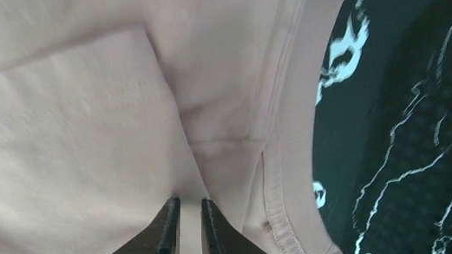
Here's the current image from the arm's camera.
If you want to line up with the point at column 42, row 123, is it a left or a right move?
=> left
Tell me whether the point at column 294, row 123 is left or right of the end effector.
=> right
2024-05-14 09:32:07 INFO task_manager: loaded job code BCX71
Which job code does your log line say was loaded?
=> BCX71
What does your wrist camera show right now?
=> A close view of pale pinkish-beige fabric with folds and stitched seams, lying beside a dark surface with white markings, with two dark gripper tips at the bottom edge.
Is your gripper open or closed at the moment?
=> Slightly open
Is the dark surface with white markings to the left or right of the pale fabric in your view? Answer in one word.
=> Right
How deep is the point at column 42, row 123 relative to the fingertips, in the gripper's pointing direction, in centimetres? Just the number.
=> 1.6
